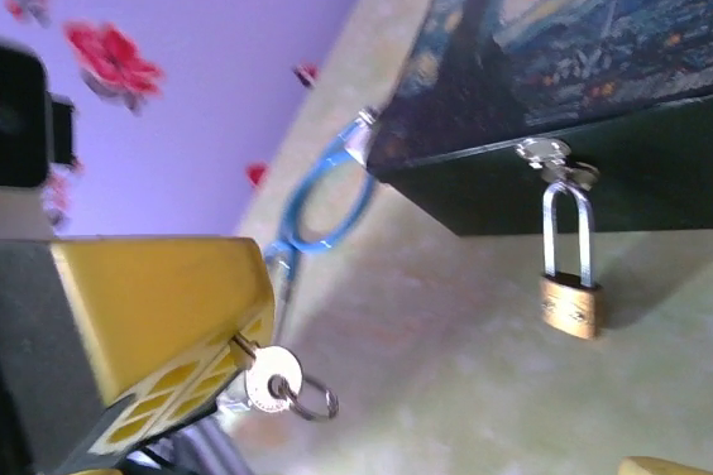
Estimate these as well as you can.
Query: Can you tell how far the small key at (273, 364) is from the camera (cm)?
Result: Close to 11.4 centimetres.
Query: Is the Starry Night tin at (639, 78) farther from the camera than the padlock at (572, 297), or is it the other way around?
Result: Probably the padlock.
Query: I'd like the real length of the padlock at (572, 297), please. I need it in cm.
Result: 7.1 centimetres, roughly.
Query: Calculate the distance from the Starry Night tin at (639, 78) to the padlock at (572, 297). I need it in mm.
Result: About 95 millimetres.
